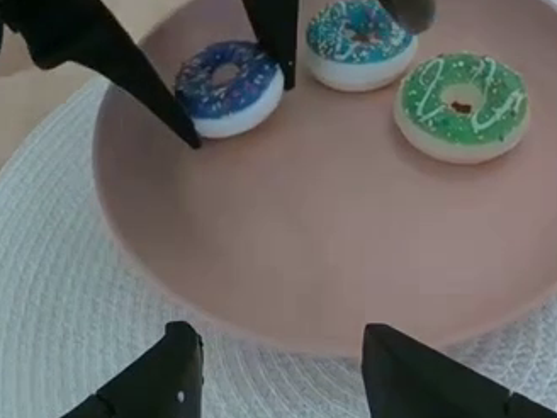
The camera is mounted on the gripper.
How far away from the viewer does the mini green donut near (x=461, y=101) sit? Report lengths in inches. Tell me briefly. About 8.3 inches from the camera.
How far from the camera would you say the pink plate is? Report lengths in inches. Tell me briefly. Somewhere near 8.2 inches.
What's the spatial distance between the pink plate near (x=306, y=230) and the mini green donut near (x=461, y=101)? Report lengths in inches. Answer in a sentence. I get 3.1 inches.
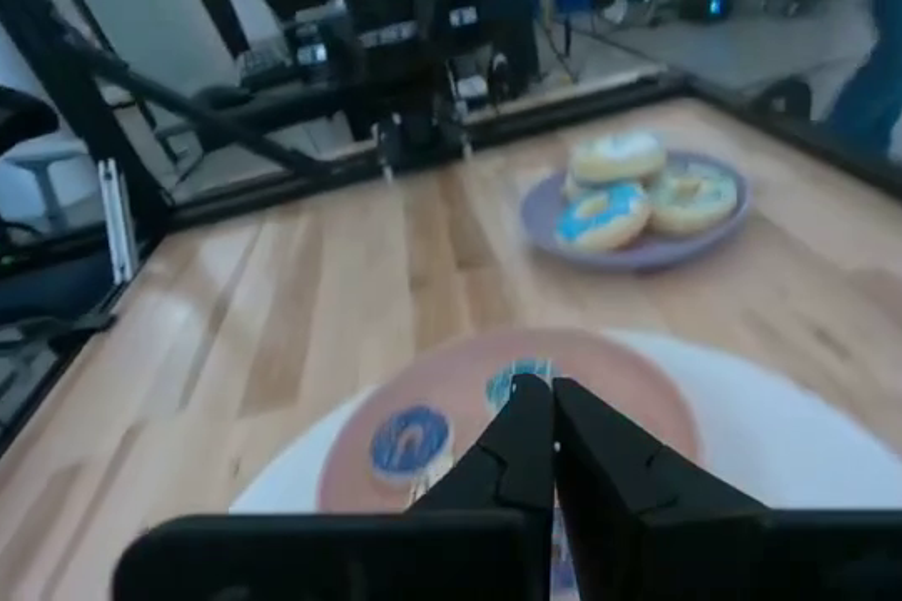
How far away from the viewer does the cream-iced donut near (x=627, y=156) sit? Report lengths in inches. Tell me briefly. About 17.0 inches from the camera.
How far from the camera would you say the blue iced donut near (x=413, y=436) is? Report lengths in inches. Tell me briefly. Somewhere near 11.9 inches.
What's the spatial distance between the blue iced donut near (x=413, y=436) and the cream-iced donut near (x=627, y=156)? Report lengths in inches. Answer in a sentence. I get 10.9 inches.
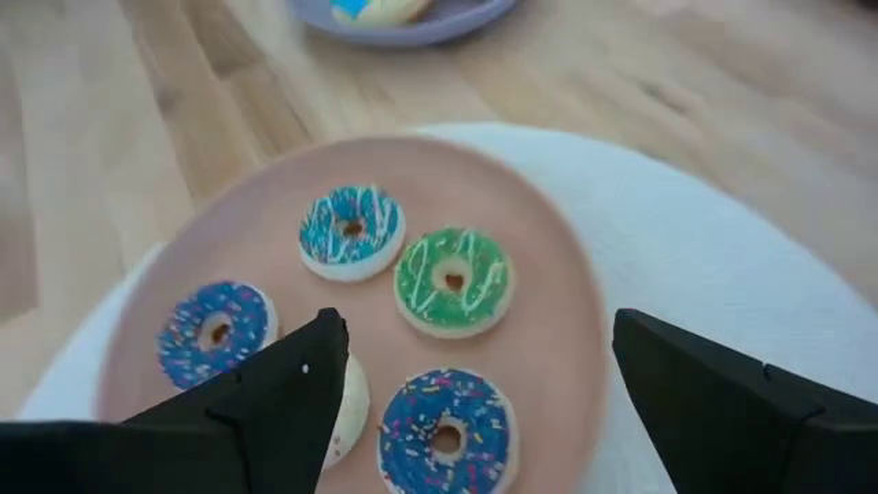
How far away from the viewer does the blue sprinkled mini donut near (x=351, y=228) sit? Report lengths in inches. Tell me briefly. About 7.8 inches from the camera.
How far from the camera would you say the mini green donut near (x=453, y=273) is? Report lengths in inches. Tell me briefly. Somewhere near 7.5 inches.
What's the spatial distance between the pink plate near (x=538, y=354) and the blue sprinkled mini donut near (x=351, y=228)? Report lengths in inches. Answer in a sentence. I get 3.8 inches.
